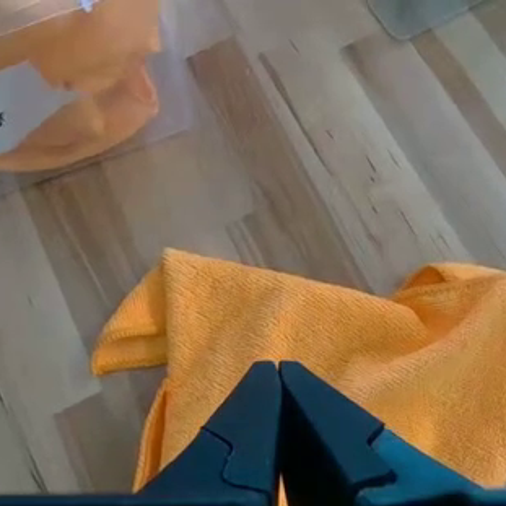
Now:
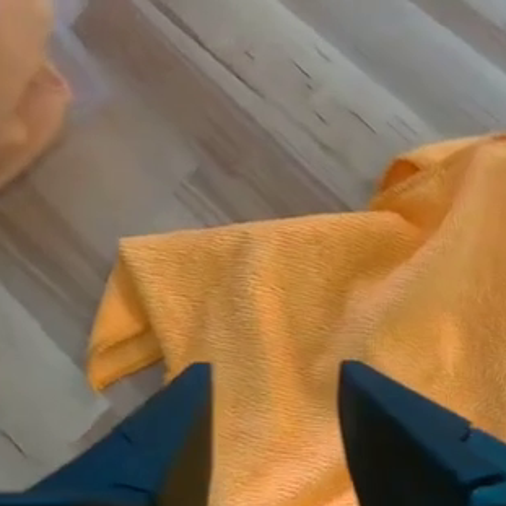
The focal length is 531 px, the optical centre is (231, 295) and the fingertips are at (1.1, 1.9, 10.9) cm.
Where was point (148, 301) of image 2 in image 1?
[172, 310]
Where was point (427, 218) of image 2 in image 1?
[438, 324]
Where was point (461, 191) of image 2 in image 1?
[474, 311]
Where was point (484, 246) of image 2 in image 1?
[480, 365]
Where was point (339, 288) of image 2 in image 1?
[343, 357]
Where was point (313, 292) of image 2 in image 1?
[320, 352]
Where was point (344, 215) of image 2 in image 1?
[368, 296]
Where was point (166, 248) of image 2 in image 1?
[205, 269]
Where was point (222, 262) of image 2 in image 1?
[249, 299]
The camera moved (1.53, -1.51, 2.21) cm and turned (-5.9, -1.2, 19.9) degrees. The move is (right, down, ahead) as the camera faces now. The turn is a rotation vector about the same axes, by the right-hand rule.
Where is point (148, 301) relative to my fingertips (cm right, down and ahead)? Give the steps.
Match in image 1: (172, 310)
Lens distortion: small
With the camera's turn undone = (172, 310) rotated by (5.9, 1.2, -19.9) degrees = (182, 274)
Parallax in x = 182 − 148 = 34 px
Pixels from centre = 182 − 231 = -49 px
Depth = (focal length × move right − pixels from centre × move ahead) / parallax = (531 × 1.53 − (-49) × 2.21) / 34 = (812.43 − (-108.29)) / 34 = 920.72 / 34 = 27.1 cm
Right of the camera = (x − centre x) × depth / focal length = (148 − 231) × 27.1 / 531 = -4.2 cm
Down from the camera = (y − centre y) × depth / focal length = (301 − 295) × 27.1 / 531 = 0.3 cm
Offset = (right, down, depth) − fingertips = (-4.2, 0.3, 27.1) − (1.1, 1.9, 10.9) = (-5.3, -1.6, 16.2) cm
Between the fingers? no
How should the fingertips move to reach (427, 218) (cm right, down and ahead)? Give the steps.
Match in image 1: (438, 324)
Lens distortion: small
With the camera's turn undone = (438, 324) rotated by (5.9, 1.2, -19.9) degrees = (440, 195)
Parallax in y = 195 − 218 = -23 px
Pixels from centre = 195 − 295 = -100 px
Depth = (focal length × move down − pixels from centre × move ahead) / parallax = (531 × (-1.51) − (-100) × 2.21) / (-23) = (-801.81 − (-221)) / (-23) = -580.81 / (-23) = 25.3 cm
Right of the camera = (x − centre x) × depth / focal length = (427 − 231) × 25.3 / 531 = 9.3 cm
Down from the camera = (y − centre y) × depth / focal length = (218 − 295) × 25.3 / 531 = -3.7 cm
Offset = (right, down, depth) − fingertips = (9.3, -3.7, 25.3) − (1.1, 1.9, 10.9) = (8.2, -5.6, 14.4) cm
Between the fingers? no
